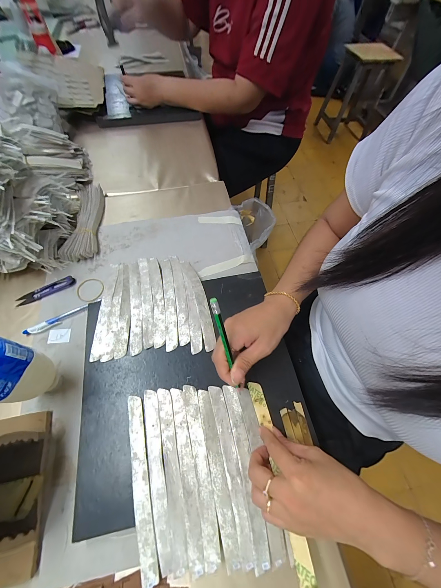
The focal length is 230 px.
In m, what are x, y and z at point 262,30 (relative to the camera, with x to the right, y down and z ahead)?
(0.103, -0.650, 0.570)

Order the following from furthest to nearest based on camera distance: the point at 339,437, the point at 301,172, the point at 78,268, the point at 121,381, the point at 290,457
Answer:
the point at 301,172, the point at 78,268, the point at 339,437, the point at 121,381, the point at 290,457

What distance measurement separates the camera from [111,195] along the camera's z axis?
21.87 inches

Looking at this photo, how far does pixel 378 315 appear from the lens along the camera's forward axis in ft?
0.72

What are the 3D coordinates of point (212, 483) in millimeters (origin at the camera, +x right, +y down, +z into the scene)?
(-9, 229, 280)

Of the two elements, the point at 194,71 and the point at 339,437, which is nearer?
the point at 339,437

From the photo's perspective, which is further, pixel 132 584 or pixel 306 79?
pixel 306 79

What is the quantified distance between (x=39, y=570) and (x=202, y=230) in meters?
0.53

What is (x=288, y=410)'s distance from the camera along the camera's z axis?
0.32 meters

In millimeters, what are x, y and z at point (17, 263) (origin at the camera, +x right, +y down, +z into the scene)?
(-352, -52, 402)

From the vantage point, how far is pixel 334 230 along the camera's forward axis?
1.223 ft

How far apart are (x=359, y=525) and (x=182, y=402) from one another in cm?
22.0

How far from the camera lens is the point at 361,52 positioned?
179.4 cm

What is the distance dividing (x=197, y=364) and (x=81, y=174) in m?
0.53

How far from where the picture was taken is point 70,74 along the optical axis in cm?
72.1

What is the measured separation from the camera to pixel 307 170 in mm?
1752

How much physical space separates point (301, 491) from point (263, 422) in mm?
94

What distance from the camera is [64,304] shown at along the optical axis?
41.2cm

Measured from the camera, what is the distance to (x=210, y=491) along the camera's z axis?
0.909 feet

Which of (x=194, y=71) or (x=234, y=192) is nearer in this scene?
(x=234, y=192)

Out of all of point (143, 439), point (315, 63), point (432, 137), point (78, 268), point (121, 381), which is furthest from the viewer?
point (315, 63)

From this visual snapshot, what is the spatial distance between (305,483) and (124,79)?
94.1 centimetres

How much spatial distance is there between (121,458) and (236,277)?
31.0cm
